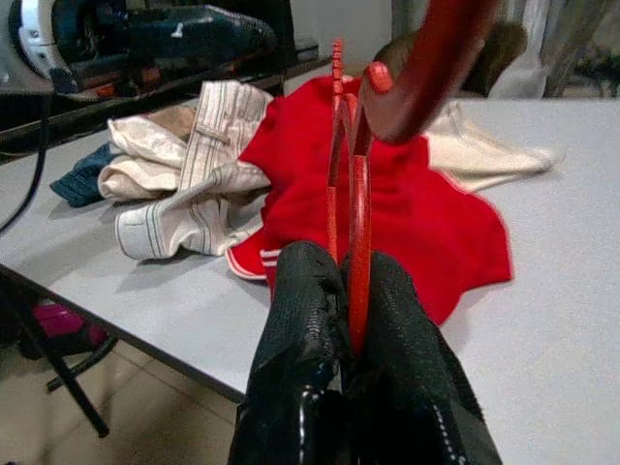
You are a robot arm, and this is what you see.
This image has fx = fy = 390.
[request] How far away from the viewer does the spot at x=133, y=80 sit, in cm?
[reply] 21.1 cm
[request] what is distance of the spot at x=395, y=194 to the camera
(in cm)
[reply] 30.6 cm
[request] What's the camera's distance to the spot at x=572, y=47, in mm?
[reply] 1130 mm
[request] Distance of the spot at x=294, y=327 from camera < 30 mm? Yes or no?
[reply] no
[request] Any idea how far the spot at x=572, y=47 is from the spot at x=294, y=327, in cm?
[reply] 142.1 cm
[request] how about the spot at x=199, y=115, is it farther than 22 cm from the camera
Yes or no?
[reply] yes
